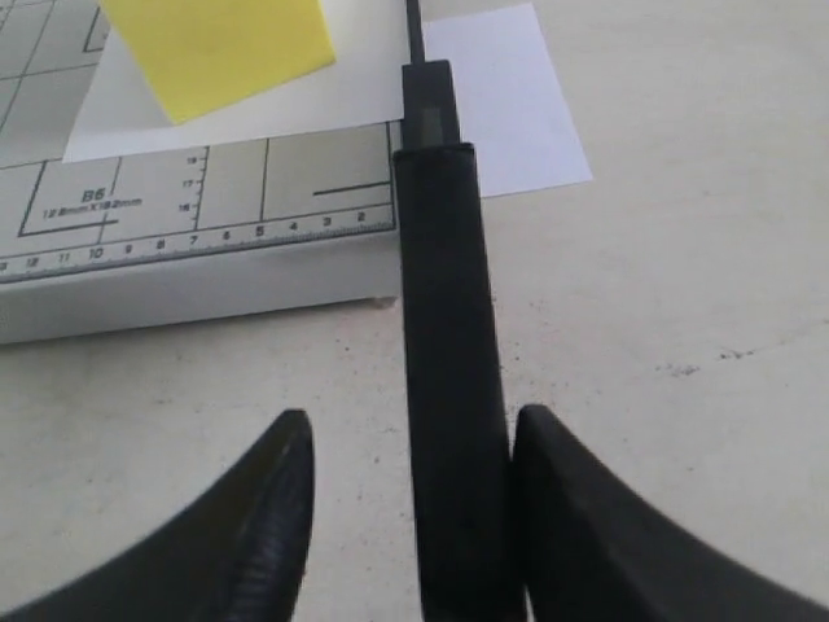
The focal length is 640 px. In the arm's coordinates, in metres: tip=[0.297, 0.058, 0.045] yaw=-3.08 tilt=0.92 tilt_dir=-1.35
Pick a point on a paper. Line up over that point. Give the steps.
Paper: at (209, 55)
Spot straight below the gripper: (409, 455)
Error right in the image ~ -0.064 m
Error up in the image ~ 0.130 m
Image right, in the arm's axes = (cos(yaw), sin(yaw)) = (cos(-3.08), sin(-3.08)) = (-0.998, -0.062)
Image up, in the arm's axes = (-sin(yaw), cos(yaw)) = (0.062, -0.998)
Move = error right * image right + error up * image up = -0.064 * (-0.998, -0.062) + 0.130 * (0.062, -0.998) = (0.072, -0.126) m
Goal = tip + move = (0.297, 0.058) + (0.072, -0.126) = (0.369, -0.068) m
Length of the move = sqrt(0.072**2 + (-0.126)**2) = 0.145 m
Already lined up (within 0.02 m)? 0.145 >= 0.02, so no
